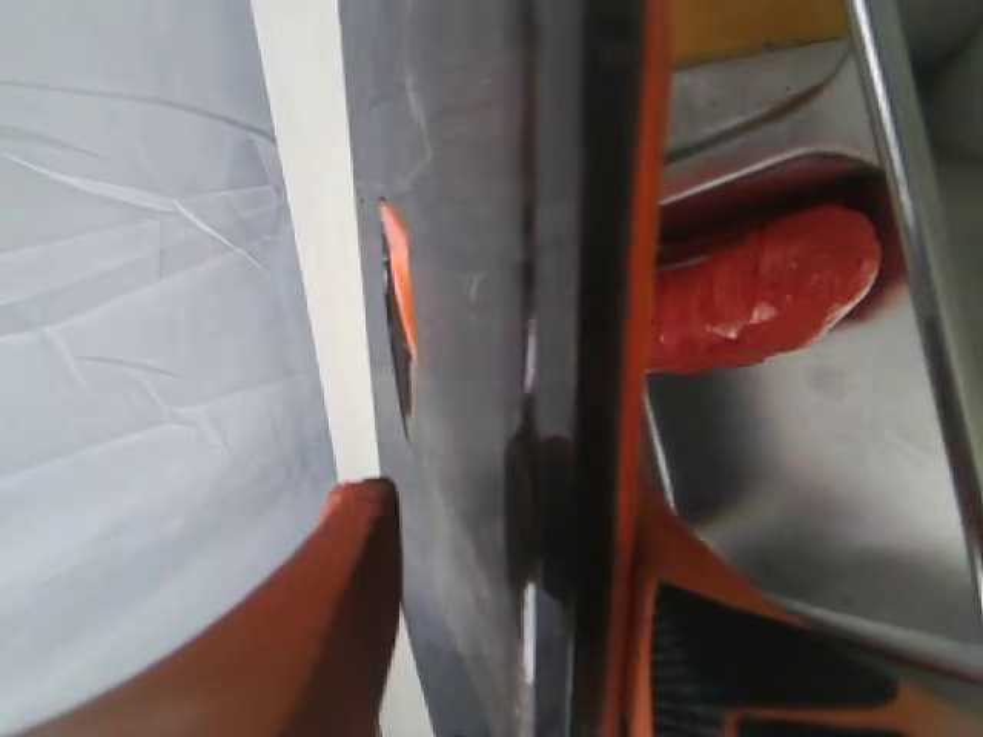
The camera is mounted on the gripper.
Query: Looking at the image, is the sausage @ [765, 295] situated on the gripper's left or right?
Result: right
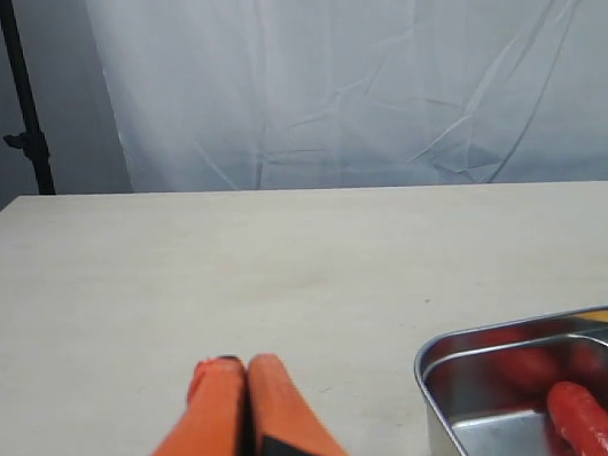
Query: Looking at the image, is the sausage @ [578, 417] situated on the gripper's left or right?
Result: right
